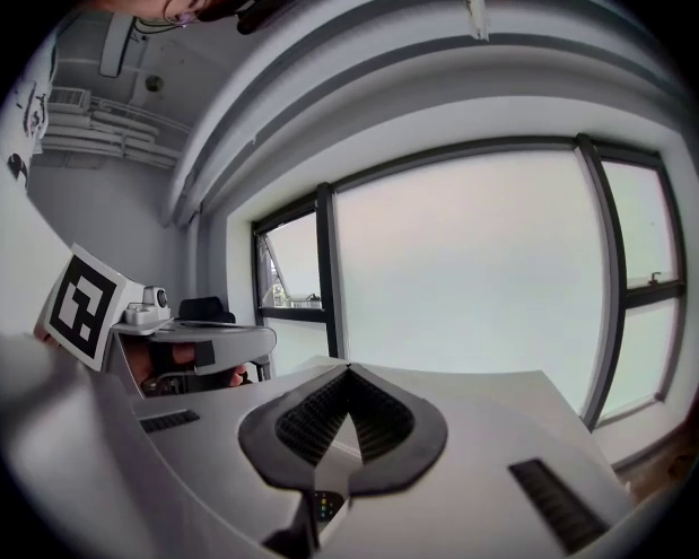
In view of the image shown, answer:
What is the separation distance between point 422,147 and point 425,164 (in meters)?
0.099

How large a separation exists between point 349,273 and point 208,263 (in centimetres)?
163.7

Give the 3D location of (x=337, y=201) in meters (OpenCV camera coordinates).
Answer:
(-0.086, -0.540, 1.117)

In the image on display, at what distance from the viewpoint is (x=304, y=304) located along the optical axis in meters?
1.539

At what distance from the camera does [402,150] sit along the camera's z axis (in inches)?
30.66

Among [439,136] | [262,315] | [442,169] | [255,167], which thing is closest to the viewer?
[439,136]

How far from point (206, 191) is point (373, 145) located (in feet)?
4.463

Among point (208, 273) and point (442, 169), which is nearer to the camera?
point (442, 169)

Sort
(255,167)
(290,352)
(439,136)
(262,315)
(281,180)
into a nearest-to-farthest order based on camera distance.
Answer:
(439,136) → (281,180) → (255,167) → (290,352) → (262,315)

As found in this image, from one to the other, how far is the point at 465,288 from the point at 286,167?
1204mm

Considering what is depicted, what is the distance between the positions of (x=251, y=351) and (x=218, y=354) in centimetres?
2.6

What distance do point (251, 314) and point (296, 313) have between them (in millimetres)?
564

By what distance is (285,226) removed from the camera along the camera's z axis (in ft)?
4.517

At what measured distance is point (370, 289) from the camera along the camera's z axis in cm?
100.7

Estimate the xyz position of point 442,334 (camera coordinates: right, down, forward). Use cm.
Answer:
(48.5, 28.9, 80.3)

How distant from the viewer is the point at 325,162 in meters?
0.838

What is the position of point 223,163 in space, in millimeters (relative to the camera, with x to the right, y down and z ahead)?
(-846, -782, 855)

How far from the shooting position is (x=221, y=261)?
1337mm

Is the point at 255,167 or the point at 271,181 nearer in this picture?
the point at 271,181

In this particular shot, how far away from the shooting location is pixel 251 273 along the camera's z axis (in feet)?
4.874

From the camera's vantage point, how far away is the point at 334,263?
1057 millimetres

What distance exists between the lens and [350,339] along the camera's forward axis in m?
1.079

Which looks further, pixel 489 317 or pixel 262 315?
pixel 262 315
